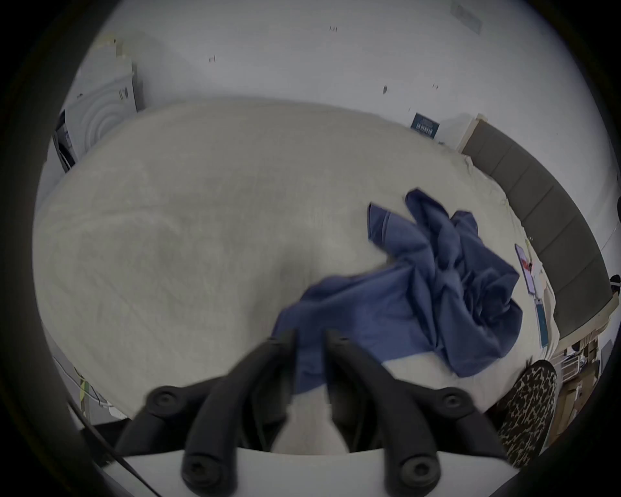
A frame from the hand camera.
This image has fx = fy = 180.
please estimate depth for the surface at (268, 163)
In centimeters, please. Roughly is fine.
Roughly 29 cm.

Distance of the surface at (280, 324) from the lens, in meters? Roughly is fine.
0.16 m.

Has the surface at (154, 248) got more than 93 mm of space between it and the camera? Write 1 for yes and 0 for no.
1

